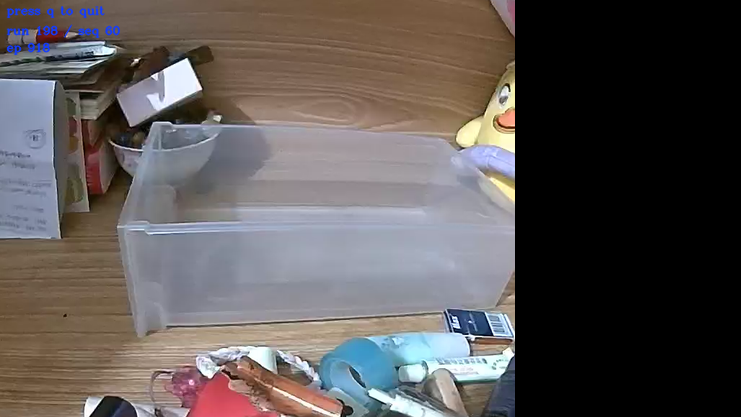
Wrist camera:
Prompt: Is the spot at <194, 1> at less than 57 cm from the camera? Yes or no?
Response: Yes

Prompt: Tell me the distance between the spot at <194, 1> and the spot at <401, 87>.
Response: 24.4 cm

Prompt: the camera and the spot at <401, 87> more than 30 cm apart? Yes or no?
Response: Yes

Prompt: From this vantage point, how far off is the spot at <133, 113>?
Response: 38.3 cm

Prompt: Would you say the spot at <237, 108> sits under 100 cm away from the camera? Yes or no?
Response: Yes

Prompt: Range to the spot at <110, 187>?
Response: 42.2 cm

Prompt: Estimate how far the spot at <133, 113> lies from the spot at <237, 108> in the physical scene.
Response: 12.7 cm

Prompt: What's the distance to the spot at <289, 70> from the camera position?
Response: 45.7 cm

